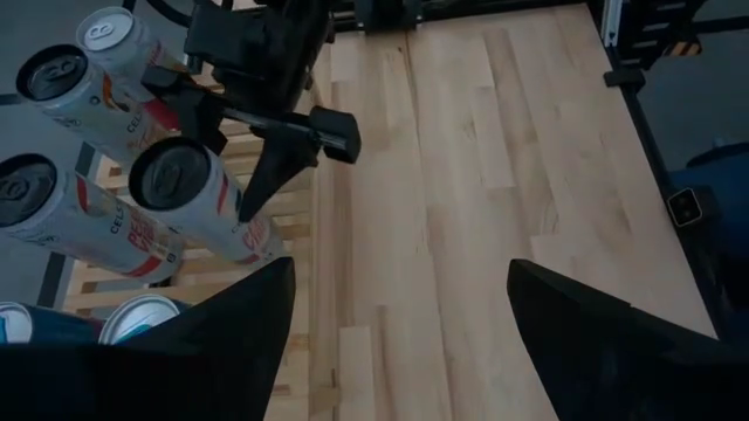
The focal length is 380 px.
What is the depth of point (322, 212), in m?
0.57
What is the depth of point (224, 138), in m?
0.32
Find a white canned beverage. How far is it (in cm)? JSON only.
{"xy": [63, 215], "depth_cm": 24.4}
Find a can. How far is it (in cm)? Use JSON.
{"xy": [63, 82], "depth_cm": 28.3}
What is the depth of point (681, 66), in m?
1.53
